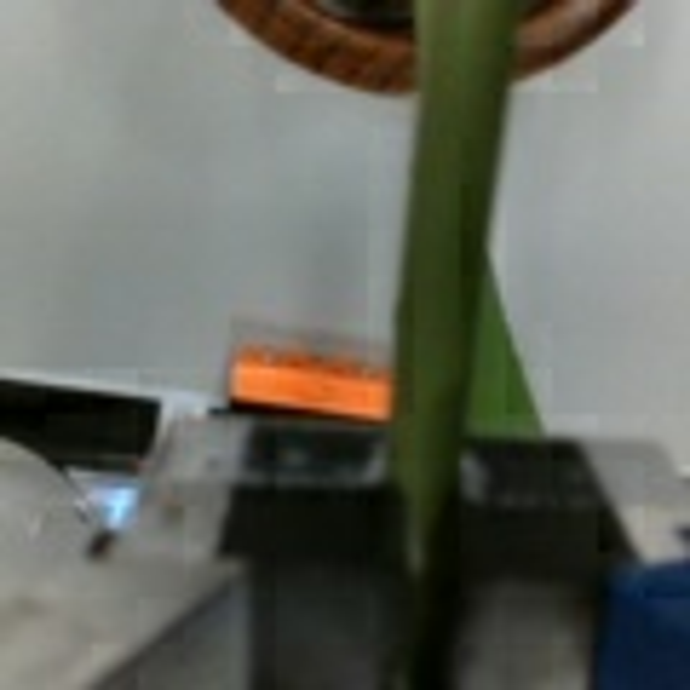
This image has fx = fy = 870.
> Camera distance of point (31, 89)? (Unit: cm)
Roughly 27.6 cm from the viewpoint.
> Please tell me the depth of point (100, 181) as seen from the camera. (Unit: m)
0.288 m, roughly.
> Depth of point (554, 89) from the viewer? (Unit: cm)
The camera is 28.7 cm from point (554, 89).
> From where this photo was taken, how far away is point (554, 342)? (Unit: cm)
Somewhere near 32.5 cm.
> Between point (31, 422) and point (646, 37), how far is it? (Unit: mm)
My estimate is 354 mm.
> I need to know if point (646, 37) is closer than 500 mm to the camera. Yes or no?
Yes
